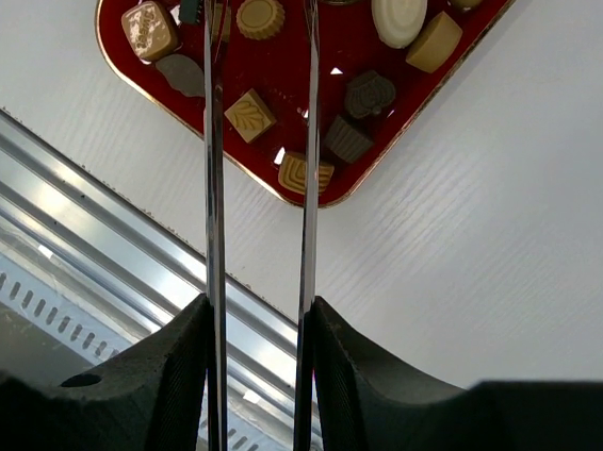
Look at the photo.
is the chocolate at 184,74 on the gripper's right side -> nope
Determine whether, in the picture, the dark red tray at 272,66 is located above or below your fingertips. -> above
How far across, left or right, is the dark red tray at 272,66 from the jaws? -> right 5 millimetres
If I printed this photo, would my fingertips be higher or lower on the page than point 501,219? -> lower
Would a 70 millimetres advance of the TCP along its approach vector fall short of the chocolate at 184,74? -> yep
